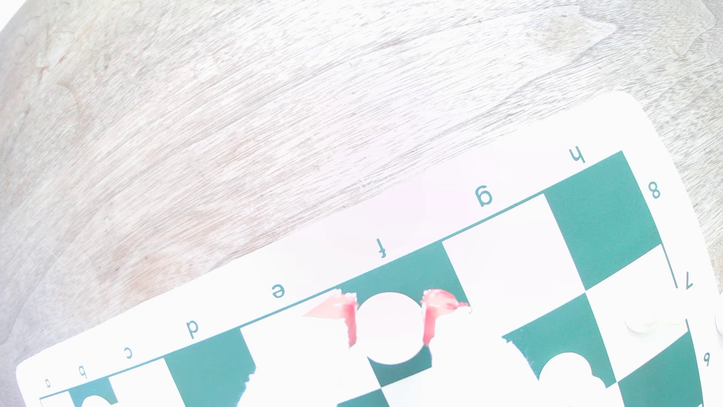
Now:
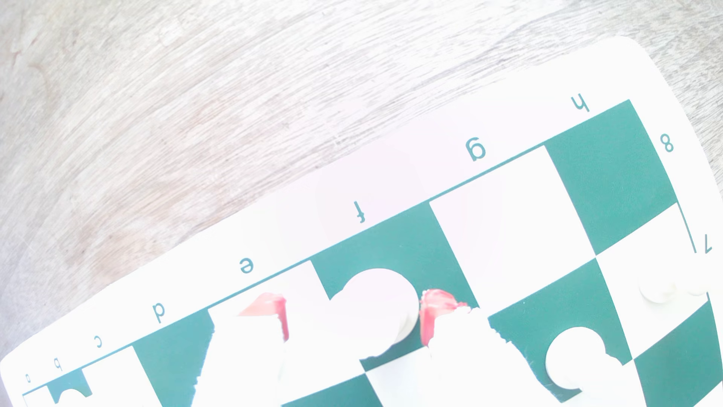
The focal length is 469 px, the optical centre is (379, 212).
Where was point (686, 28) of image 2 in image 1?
[680, 79]
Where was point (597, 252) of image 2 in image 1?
[586, 288]
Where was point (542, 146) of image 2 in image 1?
[542, 194]
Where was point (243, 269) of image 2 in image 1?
[275, 294]
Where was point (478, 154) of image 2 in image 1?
[485, 200]
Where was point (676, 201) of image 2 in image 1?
[660, 243]
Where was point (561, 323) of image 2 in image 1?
[553, 348]
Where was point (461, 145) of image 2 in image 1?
[471, 192]
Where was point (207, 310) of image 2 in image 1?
[239, 329]
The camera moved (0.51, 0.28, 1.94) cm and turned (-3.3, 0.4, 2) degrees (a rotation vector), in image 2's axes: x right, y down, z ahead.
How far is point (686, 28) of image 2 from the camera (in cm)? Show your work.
Same point in image 1: (680, 79)
Lens distortion: too large to triangulate
Depth ≈ 12.7 cm
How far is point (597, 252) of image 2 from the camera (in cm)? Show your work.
Same point in image 1: (586, 288)
Lens distortion: too large to triangulate
Depth ≈ 12.4 cm
